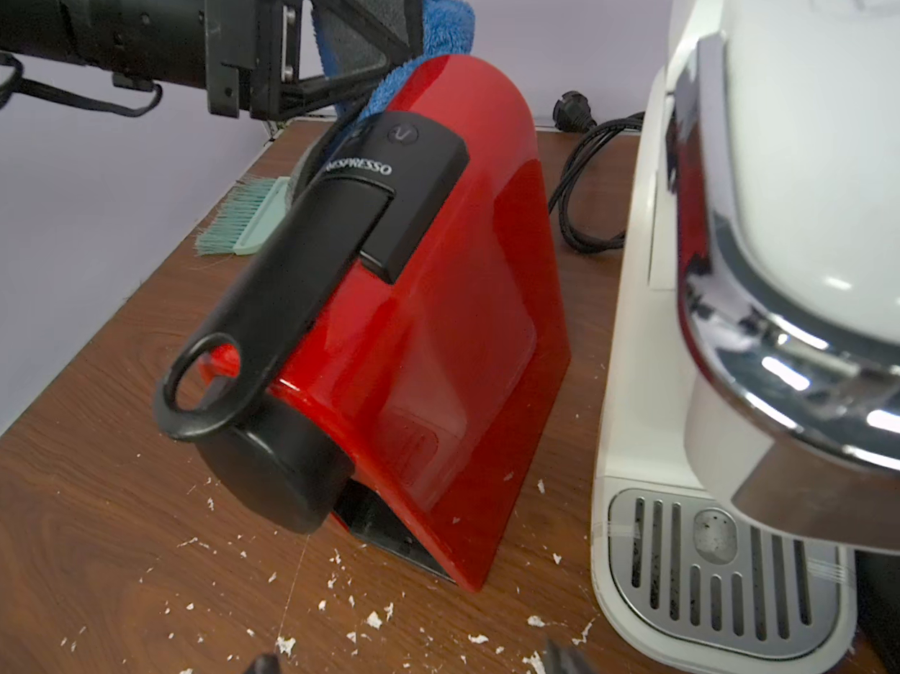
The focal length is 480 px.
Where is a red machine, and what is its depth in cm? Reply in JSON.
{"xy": [384, 369], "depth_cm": 17.2}
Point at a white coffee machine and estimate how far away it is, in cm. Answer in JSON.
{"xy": [834, 408], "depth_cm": 8.1}
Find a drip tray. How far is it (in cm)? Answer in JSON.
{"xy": [729, 585], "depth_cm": 23.7}
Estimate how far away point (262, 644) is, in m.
0.322
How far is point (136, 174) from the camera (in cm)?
60.9
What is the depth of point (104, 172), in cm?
58.1
